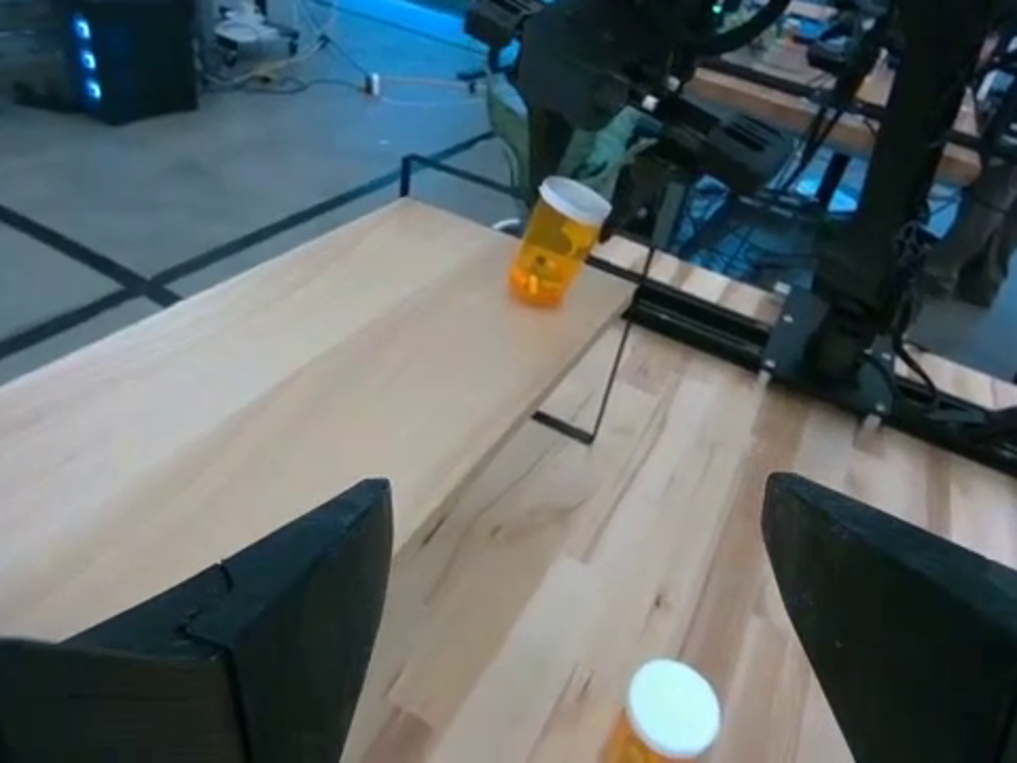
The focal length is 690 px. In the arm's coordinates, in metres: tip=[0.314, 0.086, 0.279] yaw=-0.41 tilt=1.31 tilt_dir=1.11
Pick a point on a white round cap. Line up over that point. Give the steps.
White round cap: pixel (566, 193)
Going straight down, the gripper lands: below the picture
Offset right in the picture ~ 0.030 m
Offset up in the picture ~ 0.311 m
Picture right, in the arm's axes = (cos(yaw), sin(yaw)) = (cos(-0.41), sin(-0.41)) = (0.917, -0.399)
Picture up, in the arm's axes = (-sin(yaw), cos(yaw)) = (0.399, 0.917)
Move = offset right * picture right + offset up * picture up = 0.030 * (0.917, -0.399) + 0.311 * (0.399, 0.917) = (0.152, 0.273) m
New position = tip + move = (0.314, 0.086) + (0.152, 0.273) = (0.466, 0.359) m
Length of the move = sqrt(0.152**2 + 0.273**2) = 0.312 m
Already lined up (within 0.02 m)? 0.312 >= 0.02, so no
